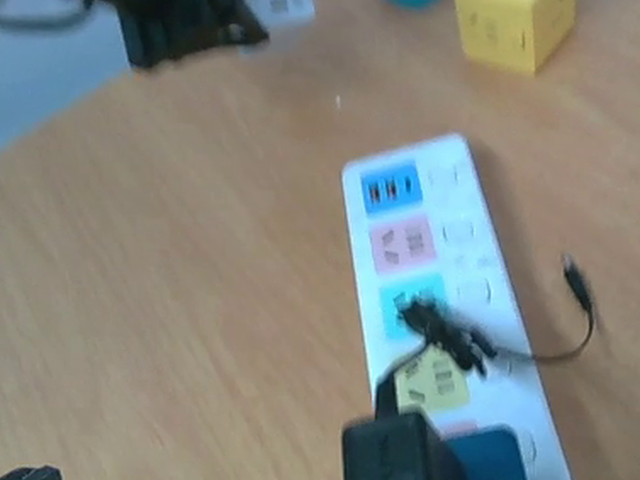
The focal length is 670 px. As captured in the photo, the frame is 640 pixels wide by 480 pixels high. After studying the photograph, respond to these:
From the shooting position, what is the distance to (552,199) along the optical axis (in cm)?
39.0

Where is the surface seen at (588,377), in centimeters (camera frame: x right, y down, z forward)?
(13.2, 6.8, 31.7)

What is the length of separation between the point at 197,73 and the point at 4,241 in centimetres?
20.5

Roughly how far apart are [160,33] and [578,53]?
0.915 feet

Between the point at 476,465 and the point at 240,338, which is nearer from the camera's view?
the point at 476,465

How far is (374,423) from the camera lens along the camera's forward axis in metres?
0.190

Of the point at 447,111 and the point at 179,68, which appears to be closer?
the point at 447,111

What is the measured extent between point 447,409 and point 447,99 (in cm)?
24.7

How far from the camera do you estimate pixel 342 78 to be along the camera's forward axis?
0.518 metres

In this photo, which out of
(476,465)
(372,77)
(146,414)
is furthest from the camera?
(372,77)

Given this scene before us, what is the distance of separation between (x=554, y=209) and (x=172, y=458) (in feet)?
0.844

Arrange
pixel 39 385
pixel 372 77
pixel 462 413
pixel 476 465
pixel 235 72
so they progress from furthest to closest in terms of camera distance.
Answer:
pixel 235 72 > pixel 372 77 > pixel 39 385 > pixel 462 413 > pixel 476 465

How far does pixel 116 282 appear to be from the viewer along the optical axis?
456mm

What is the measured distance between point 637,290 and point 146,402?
0.279 meters

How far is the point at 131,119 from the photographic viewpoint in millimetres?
566

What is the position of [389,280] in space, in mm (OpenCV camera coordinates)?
(37, 22, 352)

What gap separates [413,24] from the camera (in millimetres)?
533

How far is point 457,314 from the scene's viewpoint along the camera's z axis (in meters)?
0.327

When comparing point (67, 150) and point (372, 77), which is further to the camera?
point (67, 150)

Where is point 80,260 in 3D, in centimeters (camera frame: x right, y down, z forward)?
(-16.7, 1.5, 48.0)

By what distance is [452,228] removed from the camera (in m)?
0.360

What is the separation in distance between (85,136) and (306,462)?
0.360 m

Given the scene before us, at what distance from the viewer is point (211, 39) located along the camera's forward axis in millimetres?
411
